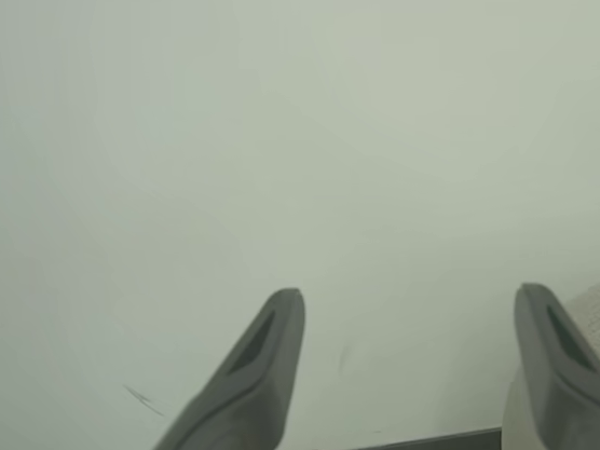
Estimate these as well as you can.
How far back from the lens is the spot at pixel column 160, row 44 (inches)? About 22.6 in
the depth at the spot at pixel column 568, row 212 (inches)? About 21.9 in
The spot at pixel column 568, row 212 to the spot at pixel column 220, row 340, how far (inches)? About 17.1 in
what is distance of the spot at pixel column 220, row 340 to the camera
Answer in inches. About 26.4 in
What depth does the camera see the spot at pixel column 563, row 410 at (inches)? About 2.9 in
